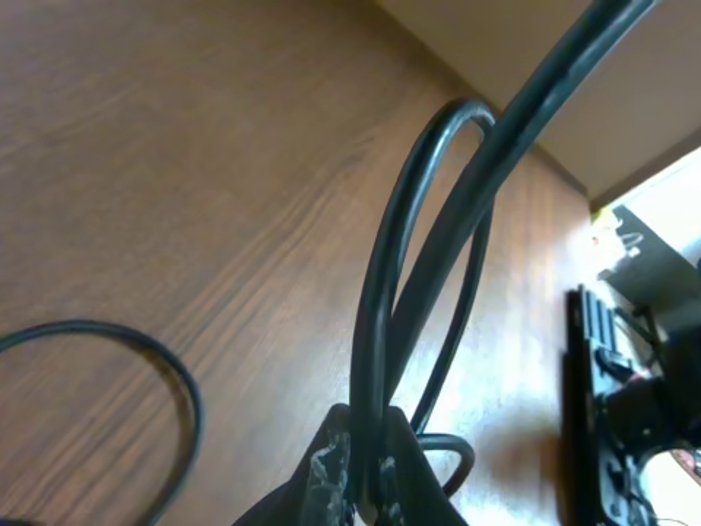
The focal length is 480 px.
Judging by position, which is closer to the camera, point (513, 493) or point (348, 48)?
point (513, 493)

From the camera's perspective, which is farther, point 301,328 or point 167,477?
point 301,328

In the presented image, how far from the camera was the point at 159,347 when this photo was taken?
0.284 m

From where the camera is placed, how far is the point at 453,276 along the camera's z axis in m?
0.484

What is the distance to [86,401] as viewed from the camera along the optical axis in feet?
0.825

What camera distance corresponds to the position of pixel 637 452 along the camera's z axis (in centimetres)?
41.7

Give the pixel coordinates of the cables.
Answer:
(377,292)

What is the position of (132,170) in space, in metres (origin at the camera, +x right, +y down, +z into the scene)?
(-0.155, -0.066, 0.345)

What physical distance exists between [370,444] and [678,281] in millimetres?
3057

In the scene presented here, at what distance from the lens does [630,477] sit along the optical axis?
0.401 metres

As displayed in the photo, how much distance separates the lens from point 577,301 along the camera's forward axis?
58.1 cm

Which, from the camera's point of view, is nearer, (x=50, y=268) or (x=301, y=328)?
(x=50, y=268)

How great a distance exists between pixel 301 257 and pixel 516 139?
312mm

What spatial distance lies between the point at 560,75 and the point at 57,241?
299 mm

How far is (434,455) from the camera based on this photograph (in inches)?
13.73

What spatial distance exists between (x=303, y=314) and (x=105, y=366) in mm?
134

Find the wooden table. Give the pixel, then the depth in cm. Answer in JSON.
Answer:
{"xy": [82, 132], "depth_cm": 34.1}

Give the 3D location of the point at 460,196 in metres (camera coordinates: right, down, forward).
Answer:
(0.020, -0.012, 0.086)

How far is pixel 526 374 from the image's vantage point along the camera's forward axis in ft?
1.512
